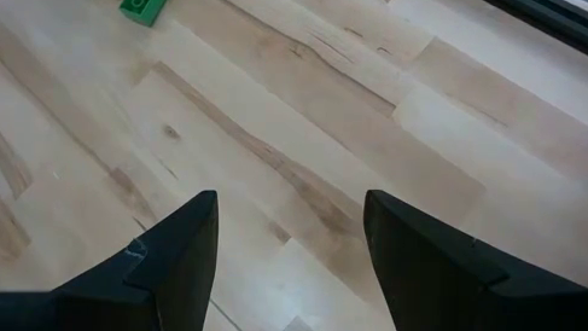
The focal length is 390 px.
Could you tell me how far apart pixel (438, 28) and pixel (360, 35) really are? distance from pixel (438, 28) to pixel (360, 35) is roughly 7.0 centimetres
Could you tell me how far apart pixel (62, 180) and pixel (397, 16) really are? distance from pixel (62, 180) to pixel (397, 16) is roughly 36.8 centimetres
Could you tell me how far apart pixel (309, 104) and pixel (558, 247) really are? distance from pixel (309, 104) to pixel (558, 247) is roughly 22.3 centimetres
